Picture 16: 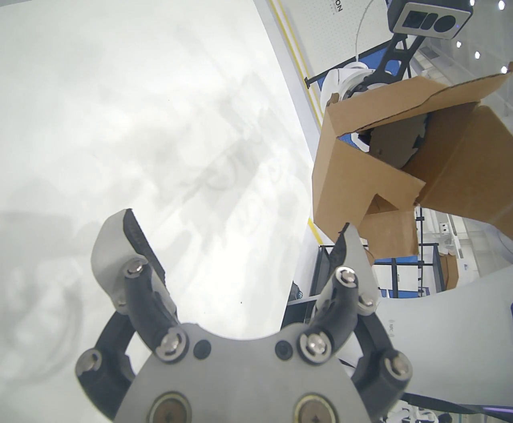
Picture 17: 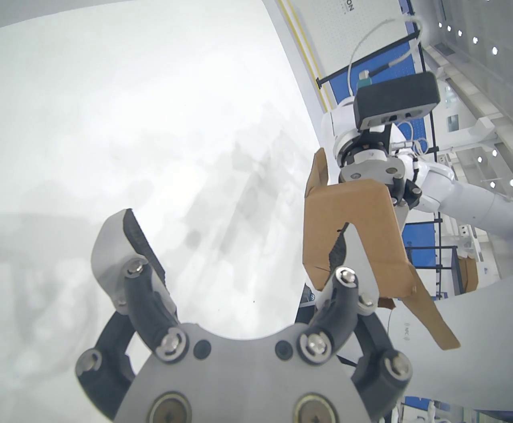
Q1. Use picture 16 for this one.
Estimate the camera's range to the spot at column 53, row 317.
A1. 0.14 m

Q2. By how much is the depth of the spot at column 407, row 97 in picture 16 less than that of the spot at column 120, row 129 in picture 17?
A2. 0.09 m

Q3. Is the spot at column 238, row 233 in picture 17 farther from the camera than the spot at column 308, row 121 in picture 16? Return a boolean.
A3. False

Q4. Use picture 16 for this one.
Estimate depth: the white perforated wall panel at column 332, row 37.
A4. 2.12 m

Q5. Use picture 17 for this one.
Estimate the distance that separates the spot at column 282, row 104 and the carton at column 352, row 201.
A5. 0.40 m

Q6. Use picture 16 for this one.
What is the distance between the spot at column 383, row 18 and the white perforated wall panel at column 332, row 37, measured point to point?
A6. 0.54 m

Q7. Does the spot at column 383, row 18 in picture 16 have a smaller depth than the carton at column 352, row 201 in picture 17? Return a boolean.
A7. False

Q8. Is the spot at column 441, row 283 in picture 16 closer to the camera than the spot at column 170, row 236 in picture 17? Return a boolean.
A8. False

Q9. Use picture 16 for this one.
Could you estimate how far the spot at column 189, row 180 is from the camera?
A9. 0.26 m

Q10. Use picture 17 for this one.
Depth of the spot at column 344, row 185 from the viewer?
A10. 0.21 m

